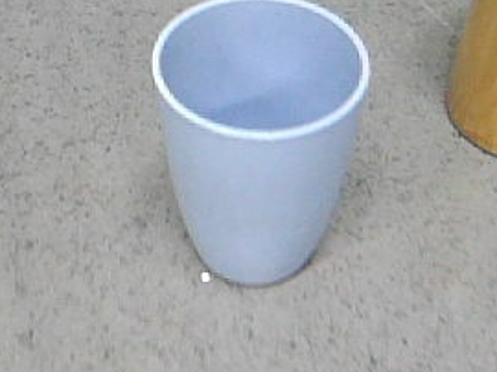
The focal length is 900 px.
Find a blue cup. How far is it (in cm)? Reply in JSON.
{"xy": [260, 76], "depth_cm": 37.1}
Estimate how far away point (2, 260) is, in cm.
40.0
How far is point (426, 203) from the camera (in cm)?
43.1
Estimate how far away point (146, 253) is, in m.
0.41
